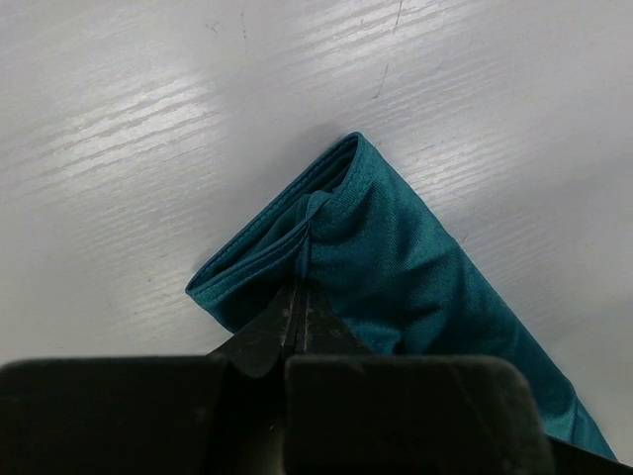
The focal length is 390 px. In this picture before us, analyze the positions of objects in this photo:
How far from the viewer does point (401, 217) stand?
14.1 cm

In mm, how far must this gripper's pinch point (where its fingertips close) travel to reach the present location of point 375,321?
34

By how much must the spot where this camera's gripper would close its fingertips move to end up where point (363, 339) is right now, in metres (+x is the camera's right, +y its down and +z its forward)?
(0.024, 0.024, 0.011)

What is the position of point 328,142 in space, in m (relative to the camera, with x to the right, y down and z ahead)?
(0.003, -0.037, 0.140)

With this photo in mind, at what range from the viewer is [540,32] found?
13.8cm

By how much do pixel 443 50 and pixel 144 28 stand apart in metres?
0.099

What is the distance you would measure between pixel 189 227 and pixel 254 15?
75 mm

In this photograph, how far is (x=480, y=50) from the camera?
0.450ft

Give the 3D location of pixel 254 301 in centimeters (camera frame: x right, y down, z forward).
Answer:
(-2.4, 2.2, 14.6)

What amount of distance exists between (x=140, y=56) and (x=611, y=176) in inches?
7.47

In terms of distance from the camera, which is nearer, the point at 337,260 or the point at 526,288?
the point at 337,260

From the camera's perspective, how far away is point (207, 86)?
12.7 cm

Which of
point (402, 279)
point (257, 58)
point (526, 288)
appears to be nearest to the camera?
point (257, 58)

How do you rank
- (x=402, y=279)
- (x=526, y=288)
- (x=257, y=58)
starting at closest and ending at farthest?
(x=257, y=58)
(x=402, y=279)
(x=526, y=288)

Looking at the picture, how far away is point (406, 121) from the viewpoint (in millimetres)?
142

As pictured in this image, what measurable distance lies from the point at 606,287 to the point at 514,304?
0.049 m

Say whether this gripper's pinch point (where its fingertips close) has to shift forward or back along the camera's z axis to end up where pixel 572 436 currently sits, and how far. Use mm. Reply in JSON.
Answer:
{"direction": "forward", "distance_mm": 55}

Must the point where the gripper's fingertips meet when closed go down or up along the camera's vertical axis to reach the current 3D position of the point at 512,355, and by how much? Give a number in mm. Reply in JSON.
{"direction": "down", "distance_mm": 35}

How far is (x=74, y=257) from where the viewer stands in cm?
14.0

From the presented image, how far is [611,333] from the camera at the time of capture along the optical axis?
19.9cm

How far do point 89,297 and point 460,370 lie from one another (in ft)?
0.497

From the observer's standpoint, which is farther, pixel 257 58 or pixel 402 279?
pixel 402 279

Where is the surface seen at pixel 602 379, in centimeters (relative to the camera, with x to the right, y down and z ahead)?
(15.6, 7.5, 21.0)

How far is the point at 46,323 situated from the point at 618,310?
26.0 cm

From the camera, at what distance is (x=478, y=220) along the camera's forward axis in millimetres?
162

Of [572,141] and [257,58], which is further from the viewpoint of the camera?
[572,141]

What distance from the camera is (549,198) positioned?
0.536 ft
